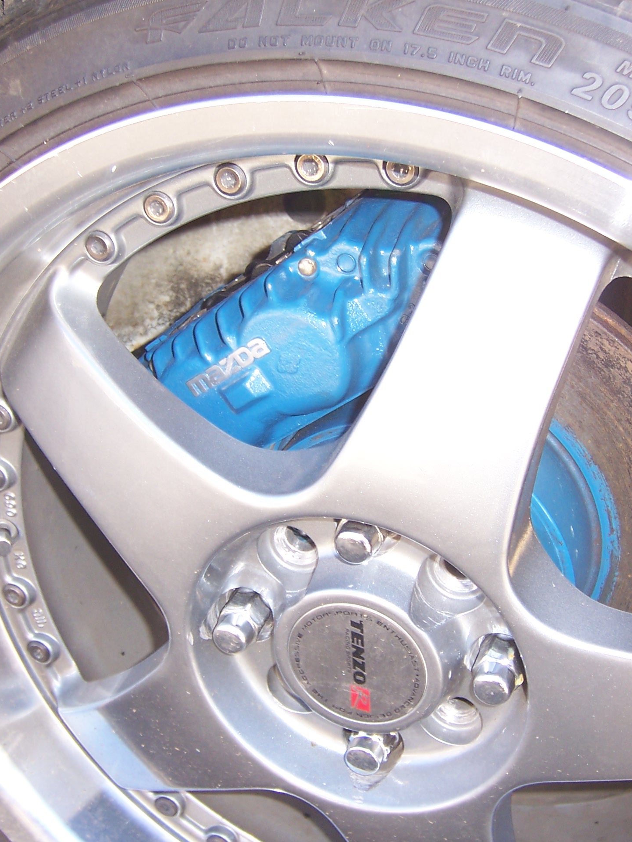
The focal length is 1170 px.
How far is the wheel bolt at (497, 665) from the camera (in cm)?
48.8
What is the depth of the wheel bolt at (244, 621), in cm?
52.4
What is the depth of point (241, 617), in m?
0.514
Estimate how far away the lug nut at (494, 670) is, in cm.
48.8
